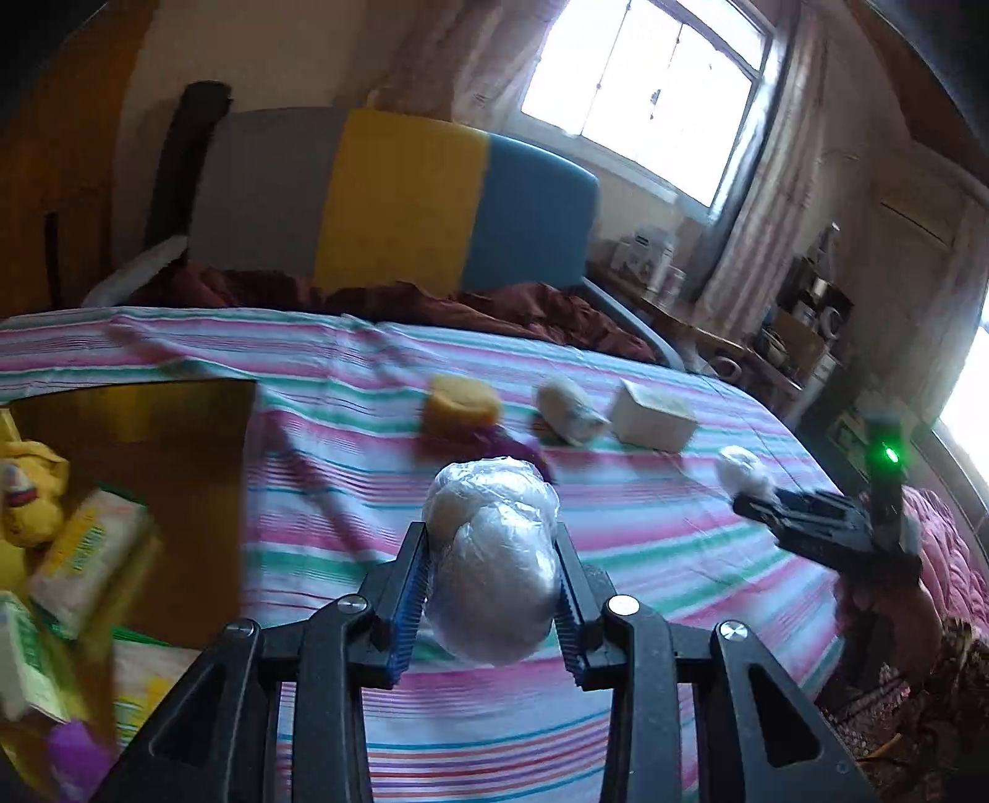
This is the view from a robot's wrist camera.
[request] Tell me the x, y and z of the yellow sponge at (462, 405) as seen from the camera, in centimetres, with x forward, y right, z up.
[reply] (28.5, -1.8, 2.0)
